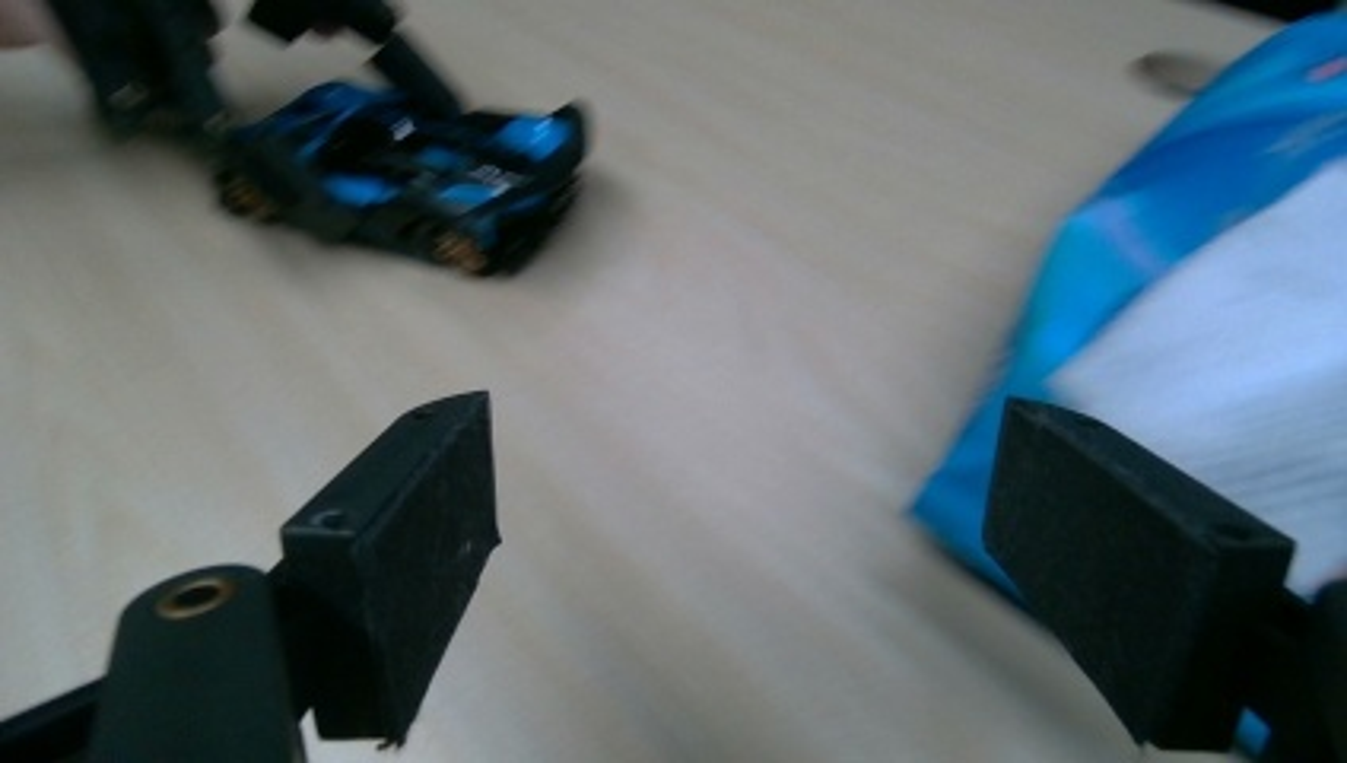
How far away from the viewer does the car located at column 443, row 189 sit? 9.1 inches
